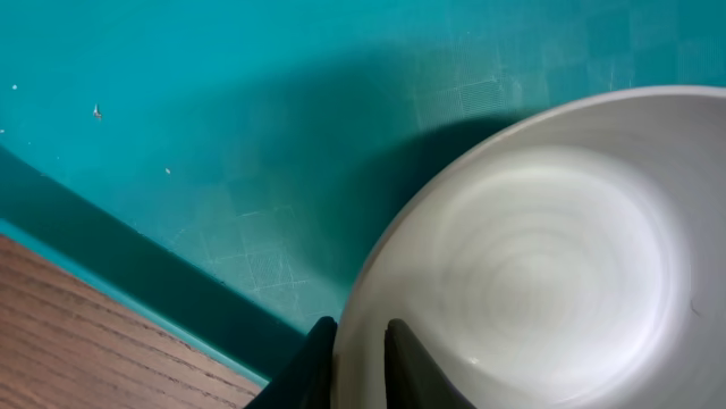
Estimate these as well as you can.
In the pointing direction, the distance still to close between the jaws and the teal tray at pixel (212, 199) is 35 millimetres.
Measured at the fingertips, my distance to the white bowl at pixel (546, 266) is 58 millimetres.
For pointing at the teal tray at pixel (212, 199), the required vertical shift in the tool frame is up.
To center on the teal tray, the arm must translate left.
